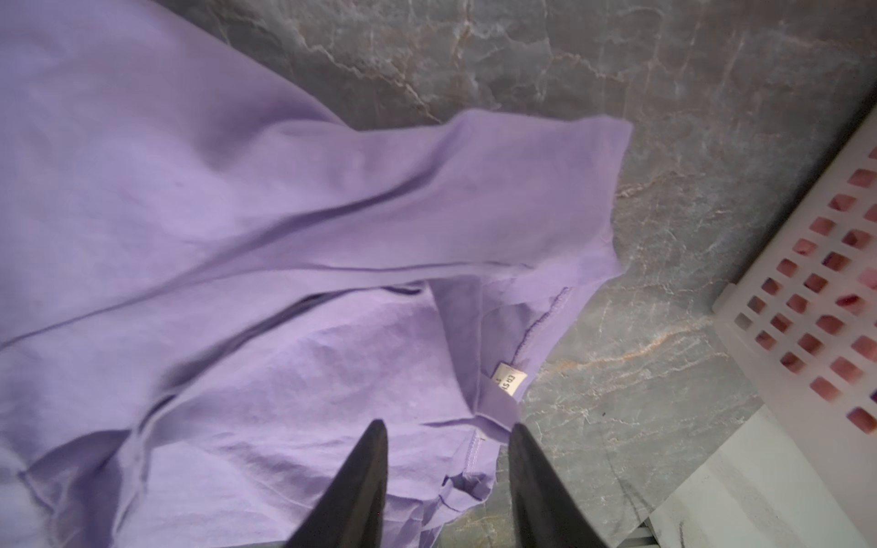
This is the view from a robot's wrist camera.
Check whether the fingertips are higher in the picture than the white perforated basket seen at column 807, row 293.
No.
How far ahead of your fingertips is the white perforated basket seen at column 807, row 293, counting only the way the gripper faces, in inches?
I'd say 2 inches.
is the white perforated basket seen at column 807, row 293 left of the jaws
no
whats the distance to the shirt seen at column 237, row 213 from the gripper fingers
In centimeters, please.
9 centimeters from the fingertips.
